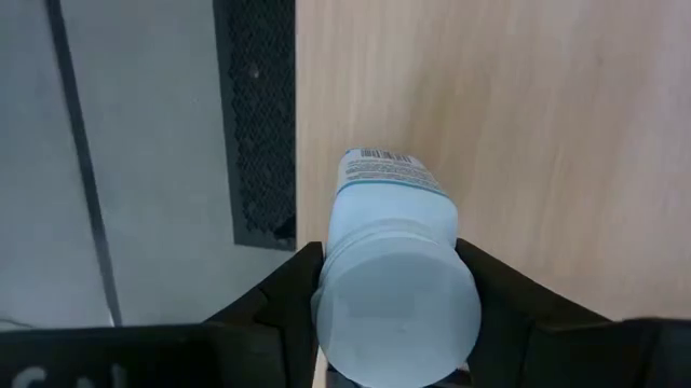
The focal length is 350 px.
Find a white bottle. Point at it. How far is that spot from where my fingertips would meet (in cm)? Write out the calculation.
Where the fingertips would meet: pixel (381, 258), depth ~ 11.0 cm
White bottle: pixel (396, 301), depth ~ 7.5 cm
Ahead = object depth - fingertip depth = 7.5 - 11.0 = -3.5 cm
Right of the fingertips ~ 0.0 cm
Down from the fingertips ~ 0.3 cm
Total distance = sqrt(ahead**2 + right**2 + down**2) = sqrt((-3.5)**2 + 0.0**2 + 0.3**2) = 3.5 cm
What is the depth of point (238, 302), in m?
0.07
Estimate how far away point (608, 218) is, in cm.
14.1
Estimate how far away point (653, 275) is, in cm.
14.1
